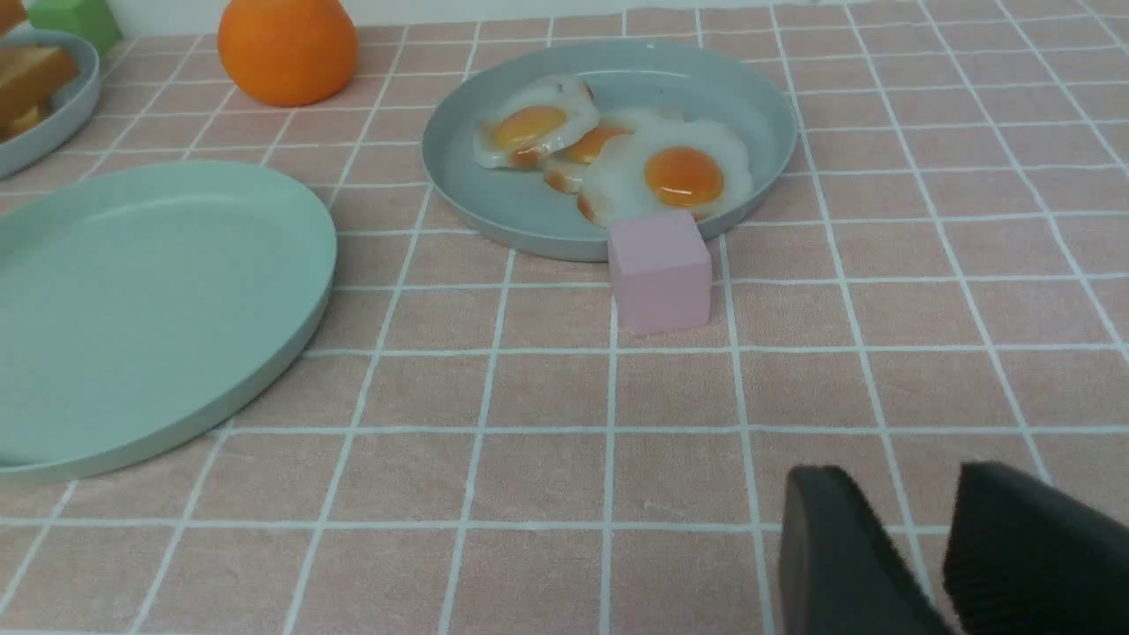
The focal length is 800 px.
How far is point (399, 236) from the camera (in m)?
0.381
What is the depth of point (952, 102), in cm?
42.8
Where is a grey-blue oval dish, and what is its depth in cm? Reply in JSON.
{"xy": [759, 98], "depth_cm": 42.5}
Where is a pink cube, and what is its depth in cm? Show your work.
Location: (660, 270)
Endpoints: (653, 213), (669, 330)
Size in pixels = √((669 - 653)² + (330 - 213)²) = 118 px
True size ≈ 4.7 cm
Depth = focal length · true size / size in pixels = 800 · 4.7 / 118 = 31.9 cm
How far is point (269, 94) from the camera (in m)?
0.460
